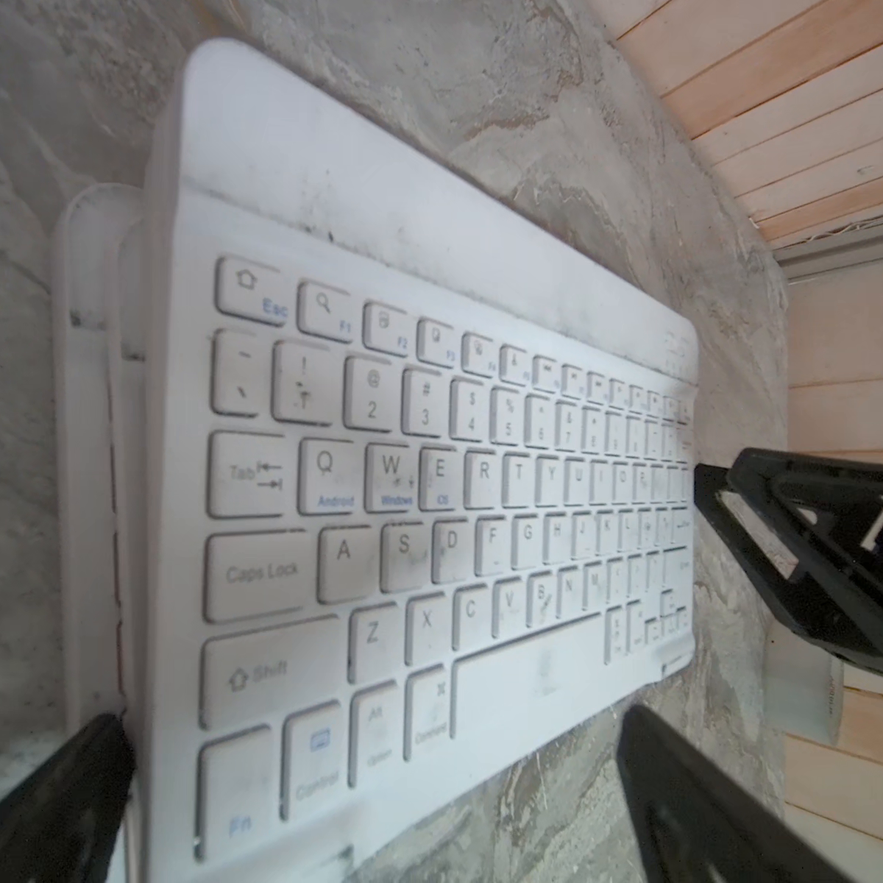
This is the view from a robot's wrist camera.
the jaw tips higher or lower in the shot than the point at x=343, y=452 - lower
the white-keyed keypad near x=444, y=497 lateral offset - 0.7 in to the right
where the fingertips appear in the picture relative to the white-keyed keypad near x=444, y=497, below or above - below
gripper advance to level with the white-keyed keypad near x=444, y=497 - 1.8 in
